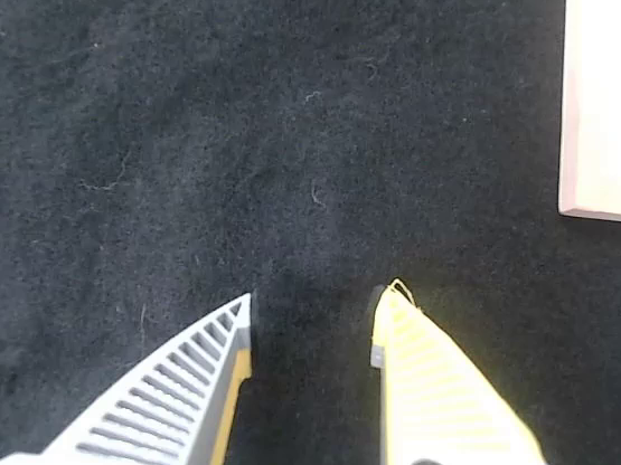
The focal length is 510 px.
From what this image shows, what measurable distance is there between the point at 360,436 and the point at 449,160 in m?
0.077

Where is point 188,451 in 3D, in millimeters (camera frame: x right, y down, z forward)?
(-19, 34, 80)

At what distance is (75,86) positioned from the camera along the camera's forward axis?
0.133m

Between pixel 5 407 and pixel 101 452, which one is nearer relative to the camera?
pixel 101 452

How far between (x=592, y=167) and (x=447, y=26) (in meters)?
0.055

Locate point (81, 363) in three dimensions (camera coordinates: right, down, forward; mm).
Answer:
(-58, 33, 126)

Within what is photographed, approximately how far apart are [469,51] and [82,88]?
107mm

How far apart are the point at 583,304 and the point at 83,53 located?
150 mm

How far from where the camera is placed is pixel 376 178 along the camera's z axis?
13.9cm

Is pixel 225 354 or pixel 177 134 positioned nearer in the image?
pixel 225 354

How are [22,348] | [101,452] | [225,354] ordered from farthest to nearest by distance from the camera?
[22,348] > [225,354] > [101,452]

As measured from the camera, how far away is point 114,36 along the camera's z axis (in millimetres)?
136

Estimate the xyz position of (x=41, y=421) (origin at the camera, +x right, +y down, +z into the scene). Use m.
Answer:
(-0.067, 0.047, 0.124)

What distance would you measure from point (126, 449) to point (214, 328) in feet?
0.121

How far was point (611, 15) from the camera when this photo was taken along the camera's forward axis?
0.148 m

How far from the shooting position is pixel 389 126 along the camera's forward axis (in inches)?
5.54

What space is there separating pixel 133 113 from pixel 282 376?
0.080 metres

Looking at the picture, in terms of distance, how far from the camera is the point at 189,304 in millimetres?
130

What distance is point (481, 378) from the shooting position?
0.097 meters

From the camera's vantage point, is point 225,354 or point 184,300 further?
point 184,300

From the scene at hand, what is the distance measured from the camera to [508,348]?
0.450 feet

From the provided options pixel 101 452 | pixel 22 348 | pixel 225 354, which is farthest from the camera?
pixel 22 348

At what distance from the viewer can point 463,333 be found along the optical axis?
0.448ft
